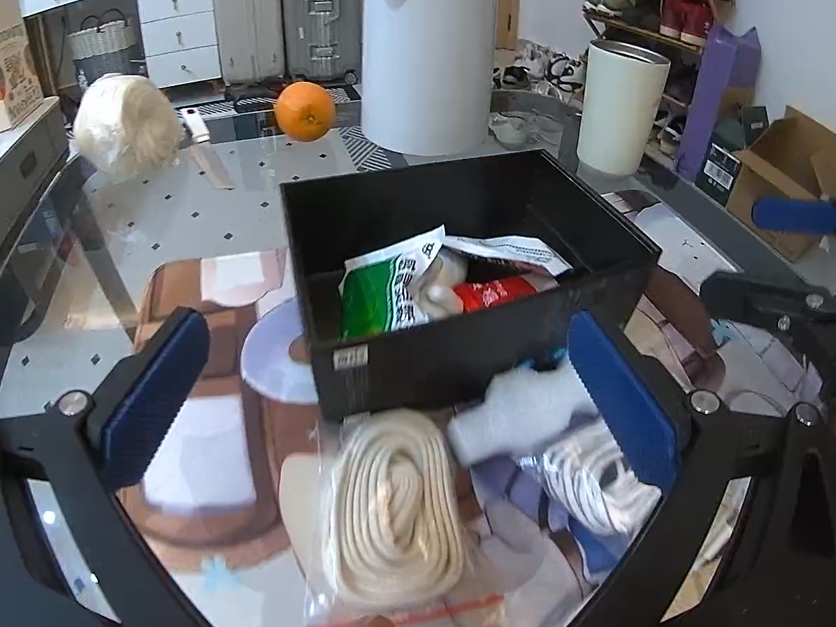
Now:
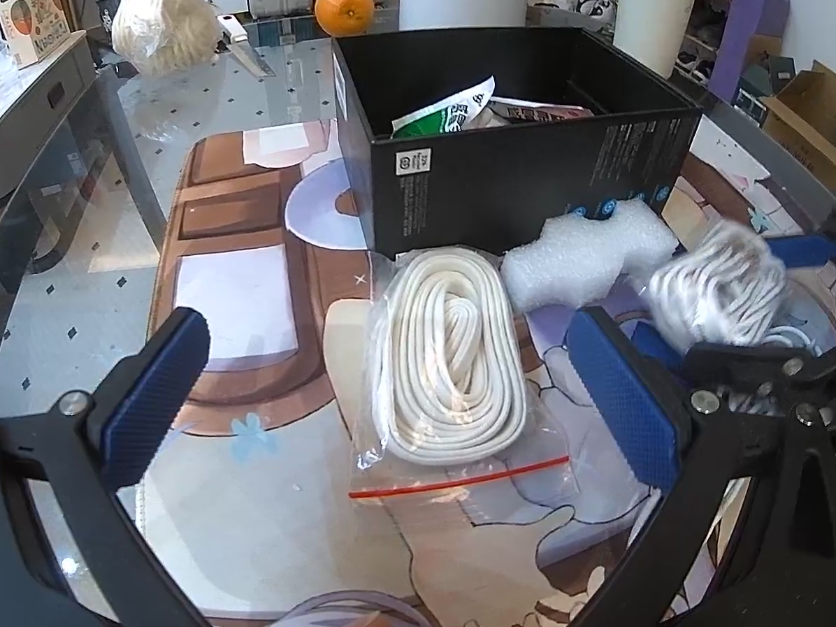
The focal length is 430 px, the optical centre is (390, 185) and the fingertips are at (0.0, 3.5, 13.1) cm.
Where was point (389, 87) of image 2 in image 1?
[339, 230]
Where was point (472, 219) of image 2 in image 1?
[417, 387]
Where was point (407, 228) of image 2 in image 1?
[351, 403]
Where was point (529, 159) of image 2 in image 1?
[473, 332]
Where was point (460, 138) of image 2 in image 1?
[399, 334]
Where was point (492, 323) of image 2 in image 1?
[432, 487]
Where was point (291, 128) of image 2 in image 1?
[247, 258]
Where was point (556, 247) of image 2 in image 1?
[500, 405]
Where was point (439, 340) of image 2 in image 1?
[382, 503]
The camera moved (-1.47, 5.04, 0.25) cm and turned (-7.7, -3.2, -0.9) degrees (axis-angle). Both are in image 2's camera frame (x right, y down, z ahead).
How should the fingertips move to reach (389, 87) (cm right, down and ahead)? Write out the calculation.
Same point in image 1: (339, 230)
Lens distortion: small
Without the rotation = (339, 230) rotated by (7.7, 3.2, 0.9) degrees = (363, 171)
Disparity in y = 171 - 87 = 84 px
Pixels from centre = 171 - 185 = -14 px
Depth = (focal length × move down - pixels from centre × move ahead) / disparity = (430 × 5.04 - (-14) × 0.25) / 84 = (2167.2 - (-3.5)) / 84 = 2170.7 / 84 = 25.8 cm
Right of the camera = (x - centre x) × depth / focal length = (389 - 390) × 25.8 / 430 = -0.1 cm
Down from the camera = (y - centre y) × depth / focal length = (87 - 185) × 25.8 / 430 = -5.9 cm
Offset = (right, down, depth) - fingertips = (-0.1, -5.9, 25.8) - (0.0, 3.5, 13.1) = (-0.1, -9.4, 12.7) cm
Between the fingers? no
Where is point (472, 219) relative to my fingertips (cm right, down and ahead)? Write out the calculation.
Same point in image 1: (417, 387)
Lens distortion: too large to triangulate
Estimated depth ≈ 17.9 cm
Right of the camera = (x - centre x) × depth / focal length = (472 - 390) × 17.9 / 430 = 3.4 cm
Down from the camera = (y - centre y) × depth / focal length = (219 - 185) × 17.9 / 430 = 1.4 cm
Offset = (right, down, depth) - fingertips = (3.4, 1.4, 17.9) - (0.0, 3.5, 13.1) = (3.4, -2.1, 4.8) cm
Between the fingers? no
